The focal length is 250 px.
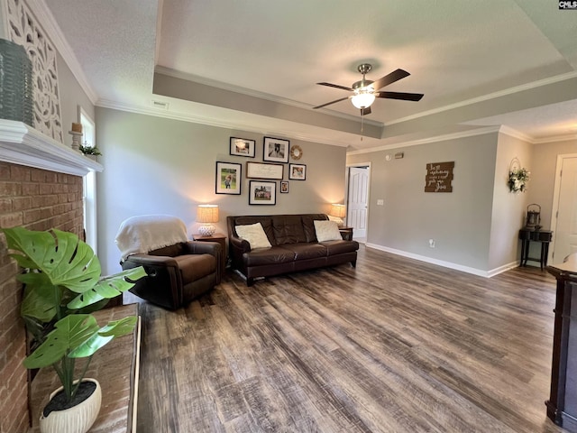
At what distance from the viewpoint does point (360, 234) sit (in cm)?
726

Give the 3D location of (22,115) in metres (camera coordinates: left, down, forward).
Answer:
(1.16, -0.44, 1.10)

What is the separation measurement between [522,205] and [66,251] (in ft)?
21.4

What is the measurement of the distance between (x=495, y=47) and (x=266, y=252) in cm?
332

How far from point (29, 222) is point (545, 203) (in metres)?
6.95

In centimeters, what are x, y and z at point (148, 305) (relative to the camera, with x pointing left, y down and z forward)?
(157, 100, 283)

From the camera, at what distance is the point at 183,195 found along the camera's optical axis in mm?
3898

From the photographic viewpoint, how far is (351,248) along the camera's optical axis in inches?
171

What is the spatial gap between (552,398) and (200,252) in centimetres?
336

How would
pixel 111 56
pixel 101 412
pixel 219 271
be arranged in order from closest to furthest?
pixel 101 412, pixel 111 56, pixel 219 271

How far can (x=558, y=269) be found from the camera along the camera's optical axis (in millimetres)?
1507

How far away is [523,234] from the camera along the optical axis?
15.5 ft

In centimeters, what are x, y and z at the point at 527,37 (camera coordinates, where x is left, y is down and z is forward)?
(-204, -153, 215)

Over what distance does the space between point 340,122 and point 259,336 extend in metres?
3.62

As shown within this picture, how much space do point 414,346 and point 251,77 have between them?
3.33m

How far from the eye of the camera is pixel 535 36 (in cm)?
214

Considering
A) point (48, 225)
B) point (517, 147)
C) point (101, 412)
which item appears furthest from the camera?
point (517, 147)

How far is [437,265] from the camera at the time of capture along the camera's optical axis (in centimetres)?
474

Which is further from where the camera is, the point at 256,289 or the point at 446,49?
the point at 256,289

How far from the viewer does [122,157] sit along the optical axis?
11.4 feet

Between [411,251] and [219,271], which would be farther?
[411,251]

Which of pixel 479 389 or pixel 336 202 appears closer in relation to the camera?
pixel 479 389

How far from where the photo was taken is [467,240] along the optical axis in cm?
438
